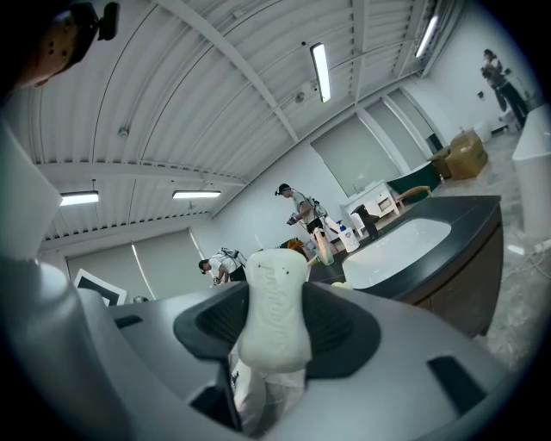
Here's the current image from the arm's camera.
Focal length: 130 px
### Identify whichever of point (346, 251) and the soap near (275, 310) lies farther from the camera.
point (346, 251)

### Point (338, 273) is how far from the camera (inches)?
19.0 inches

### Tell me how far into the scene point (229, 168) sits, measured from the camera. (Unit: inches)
108.7 inches

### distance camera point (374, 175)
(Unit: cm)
255.4 centimetres

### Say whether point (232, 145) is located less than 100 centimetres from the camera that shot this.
nope

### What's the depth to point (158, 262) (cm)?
247.1 centimetres

